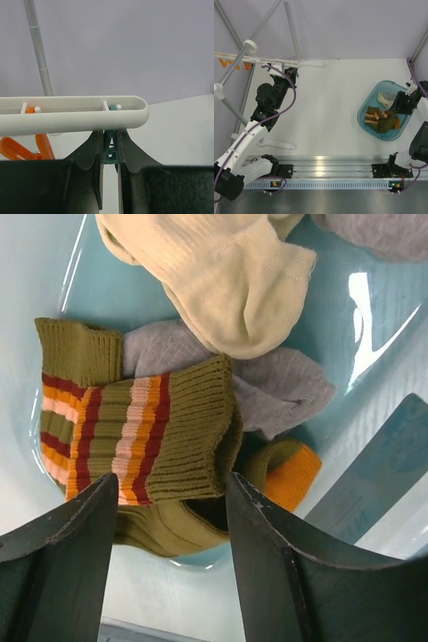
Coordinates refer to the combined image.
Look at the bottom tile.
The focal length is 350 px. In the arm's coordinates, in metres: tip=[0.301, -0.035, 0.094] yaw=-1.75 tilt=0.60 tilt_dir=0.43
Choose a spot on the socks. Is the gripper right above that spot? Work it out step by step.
Socks: pixel (135, 437)
Spot straight below the gripper: (184, 461)
Error right in the picture ≈ -0.036 m
Error up in the picture ≈ -0.001 m
Picture right, in the arm's axes = (cos(yaw), sin(yaw)) = (cos(-1.75), sin(-1.75)) = (-0.178, -0.984)
Picture up, in the arm's axes = (-sin(yaw), cos(yaw)) = (0.984, -0.178)
Move = error right × picture right + error up × picture up = -0.036 × (-0.178, -0.984) + (-0.001) × (0.984, -0.178) = (0.005, 0.036) m
Goal = tip + move = (0.301, -0.035) + (0.005, 0.036) = (0.306, 0.001) m
Length of the move = √(0.005² + 0.036²) = 0.036 m
Lined up (within 0.02 m)? 0.036 ≥ 0.02, so no
